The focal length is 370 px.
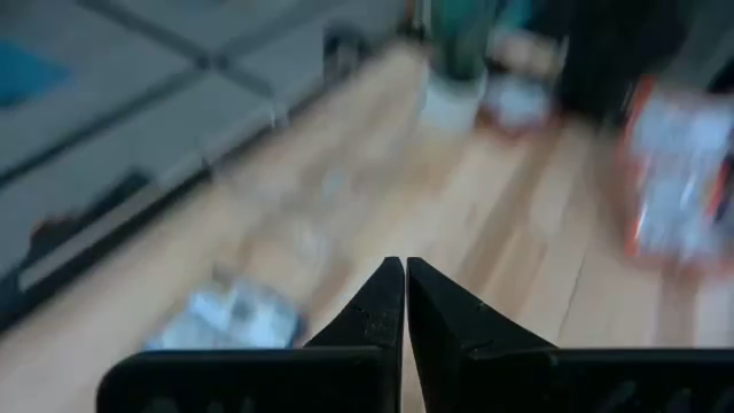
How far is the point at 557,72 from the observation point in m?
0.703

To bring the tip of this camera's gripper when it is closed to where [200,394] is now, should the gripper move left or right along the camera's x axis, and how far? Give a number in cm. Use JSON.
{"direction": "left", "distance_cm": 2.7}

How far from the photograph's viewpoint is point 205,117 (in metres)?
1.859

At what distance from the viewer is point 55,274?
0.371 m

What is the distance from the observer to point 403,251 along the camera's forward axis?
0.452 m

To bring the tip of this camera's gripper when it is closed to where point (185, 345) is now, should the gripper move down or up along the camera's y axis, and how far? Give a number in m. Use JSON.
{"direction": "down", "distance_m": 0.100}

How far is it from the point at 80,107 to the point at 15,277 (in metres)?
1.870

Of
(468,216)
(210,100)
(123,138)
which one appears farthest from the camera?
(210,100)

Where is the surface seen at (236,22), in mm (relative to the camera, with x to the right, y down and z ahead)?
(-897, -1260, 2477)

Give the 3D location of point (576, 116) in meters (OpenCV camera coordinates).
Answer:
(0.372, -0.169, 0.666)

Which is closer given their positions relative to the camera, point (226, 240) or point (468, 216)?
point (226, 240)

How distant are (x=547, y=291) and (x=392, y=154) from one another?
28.0 cm

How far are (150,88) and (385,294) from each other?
90.41 inches

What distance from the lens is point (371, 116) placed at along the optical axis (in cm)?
60.8

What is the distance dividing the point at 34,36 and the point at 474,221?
2.793 metres

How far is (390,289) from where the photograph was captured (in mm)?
82

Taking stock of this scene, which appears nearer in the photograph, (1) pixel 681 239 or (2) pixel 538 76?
(1) pixel 681 239

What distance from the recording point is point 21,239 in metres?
1.331

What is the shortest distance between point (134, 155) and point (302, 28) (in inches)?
57.22

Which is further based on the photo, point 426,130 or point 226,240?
point 426,130

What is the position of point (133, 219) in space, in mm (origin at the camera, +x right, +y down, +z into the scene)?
(-271, 11, 422)

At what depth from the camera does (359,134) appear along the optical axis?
577 millimetres

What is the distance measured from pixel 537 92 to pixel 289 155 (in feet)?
1.519

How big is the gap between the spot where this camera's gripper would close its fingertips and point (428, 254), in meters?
0.352

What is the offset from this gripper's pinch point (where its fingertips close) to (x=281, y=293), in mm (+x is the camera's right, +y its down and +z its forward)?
(-106, 71, 290)

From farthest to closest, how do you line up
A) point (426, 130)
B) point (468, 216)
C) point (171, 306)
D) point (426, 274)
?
point (426, 130), point (468, 216), point (171, 306), point (426, 274)

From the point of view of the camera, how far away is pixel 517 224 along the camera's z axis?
1.648ft
